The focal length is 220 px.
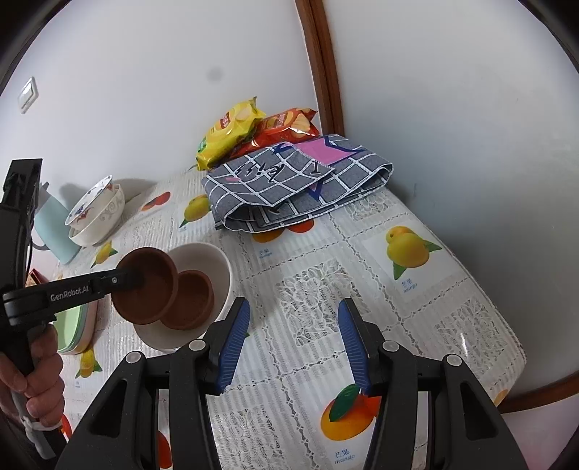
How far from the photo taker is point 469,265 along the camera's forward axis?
31.2cm

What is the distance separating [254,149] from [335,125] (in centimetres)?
28.4

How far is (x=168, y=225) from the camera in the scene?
361 mm

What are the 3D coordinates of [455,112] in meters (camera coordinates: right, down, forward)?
(0.235, -0.196, 0.216)

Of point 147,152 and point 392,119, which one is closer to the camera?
point 392,119

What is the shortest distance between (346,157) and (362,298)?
0.737ft

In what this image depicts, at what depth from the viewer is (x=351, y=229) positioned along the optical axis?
27.1cm

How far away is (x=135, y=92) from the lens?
13.41 inches

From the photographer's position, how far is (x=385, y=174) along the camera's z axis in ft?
0.93

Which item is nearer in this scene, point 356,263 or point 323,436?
point 323,436

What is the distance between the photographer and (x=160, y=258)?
0.578ft

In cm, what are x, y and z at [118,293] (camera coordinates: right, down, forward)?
(-15.7, 4.2, 15.1)

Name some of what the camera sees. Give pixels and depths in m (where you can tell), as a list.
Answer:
- pale blue jug (54, 231)
- small brown bowl (145, 286): 0.172 m
- white bowl (214, 260): 0.220 m

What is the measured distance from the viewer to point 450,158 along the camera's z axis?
0.27 m

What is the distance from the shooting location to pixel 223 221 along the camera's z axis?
0.24m

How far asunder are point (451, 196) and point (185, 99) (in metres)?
0.62

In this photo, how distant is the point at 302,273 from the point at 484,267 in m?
0.31

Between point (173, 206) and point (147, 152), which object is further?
point (147, 152)
